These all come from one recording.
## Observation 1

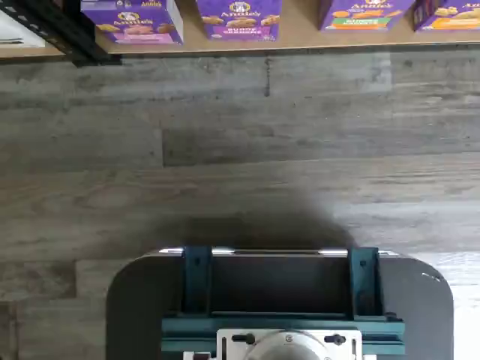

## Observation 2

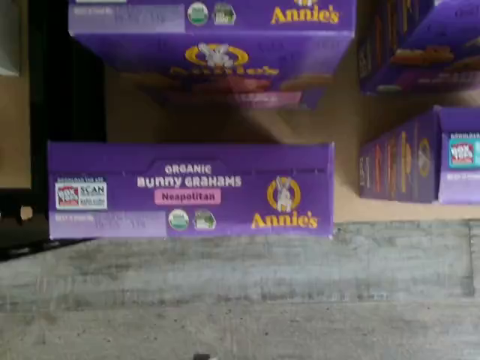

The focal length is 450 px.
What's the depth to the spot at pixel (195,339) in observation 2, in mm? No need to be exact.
Seen from the camera, the spot at pixel (195,339) in observation 2 lies at a depth of 486 mm.

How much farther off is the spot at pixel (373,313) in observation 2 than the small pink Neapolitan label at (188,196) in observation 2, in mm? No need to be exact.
The distance from the camera to the spot at pixel (373,313) in observation 2 minus the distance to the small pink Neapolitan label at (188,196) in observation 2 comes out to 259 mm.

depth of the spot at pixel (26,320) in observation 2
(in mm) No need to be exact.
The camera is separated from the spot at pixel (26,320) in observation 2 by 502 mm.

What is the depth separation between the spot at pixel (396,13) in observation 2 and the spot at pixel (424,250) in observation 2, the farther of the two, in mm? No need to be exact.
The depth of the spot at pixel (424,250) in observation 2 exceeds that of the spot at pixel (396,13) in observation 2 by 186 mm.

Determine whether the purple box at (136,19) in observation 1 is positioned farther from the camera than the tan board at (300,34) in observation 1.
no

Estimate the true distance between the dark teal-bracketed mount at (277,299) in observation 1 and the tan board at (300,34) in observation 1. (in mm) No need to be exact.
The estimated distance from the tan board at (300,34) in observation 1 to the dark teal-bracketed mount at (277,299) in observation 1 is 548 mm.

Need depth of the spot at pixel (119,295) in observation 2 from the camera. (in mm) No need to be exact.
The spot at pixel (119,295) in observation 2 is at a depth of 494 mm.

